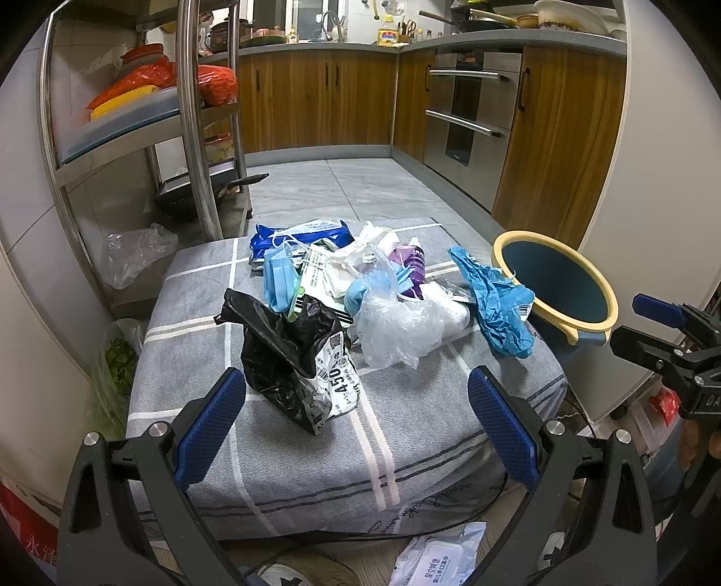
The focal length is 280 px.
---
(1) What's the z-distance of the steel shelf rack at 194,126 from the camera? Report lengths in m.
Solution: 0.325m.
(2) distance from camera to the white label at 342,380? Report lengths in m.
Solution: 0.252m.
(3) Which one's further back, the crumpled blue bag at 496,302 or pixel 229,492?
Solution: The crumpled blue bag at 496,302.
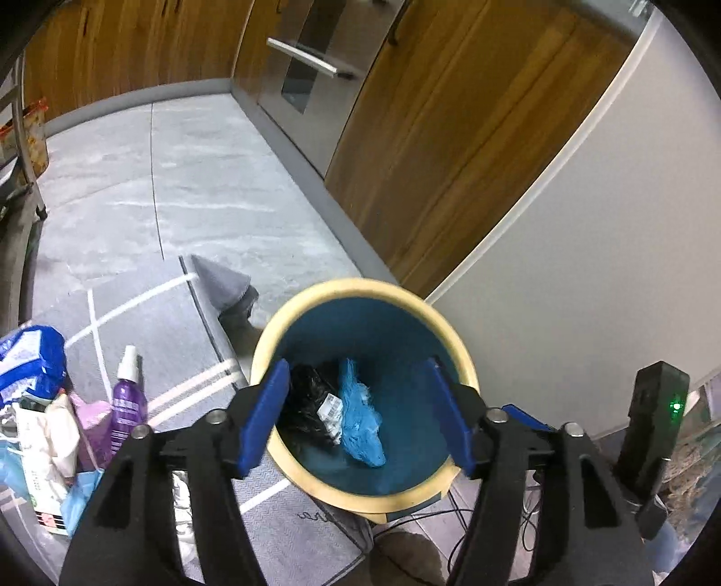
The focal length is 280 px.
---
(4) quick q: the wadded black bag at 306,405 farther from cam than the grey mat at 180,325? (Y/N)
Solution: Y.
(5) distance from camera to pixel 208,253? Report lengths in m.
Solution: 0.569m.
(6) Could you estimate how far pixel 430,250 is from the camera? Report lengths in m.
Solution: 0.493m.
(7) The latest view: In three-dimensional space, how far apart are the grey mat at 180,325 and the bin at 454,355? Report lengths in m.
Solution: 0.323m.
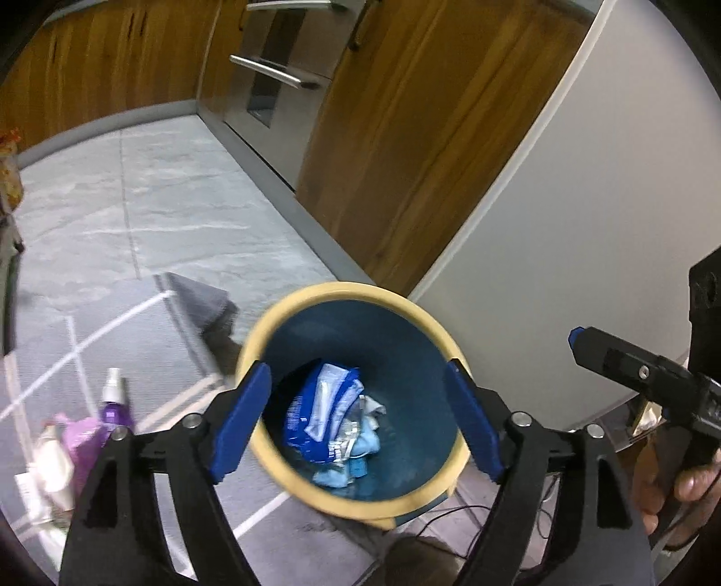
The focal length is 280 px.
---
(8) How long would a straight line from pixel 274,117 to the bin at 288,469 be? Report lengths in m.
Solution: 0.795m.
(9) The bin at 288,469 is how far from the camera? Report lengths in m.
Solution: 0.182m.
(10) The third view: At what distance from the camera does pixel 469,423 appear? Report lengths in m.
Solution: 0.082m.
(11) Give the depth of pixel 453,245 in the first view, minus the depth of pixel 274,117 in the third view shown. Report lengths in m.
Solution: -0.171m.
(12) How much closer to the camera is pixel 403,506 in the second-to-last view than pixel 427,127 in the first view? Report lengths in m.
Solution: 0.963m.
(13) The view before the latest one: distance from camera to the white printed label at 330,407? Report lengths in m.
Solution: 0.406m.
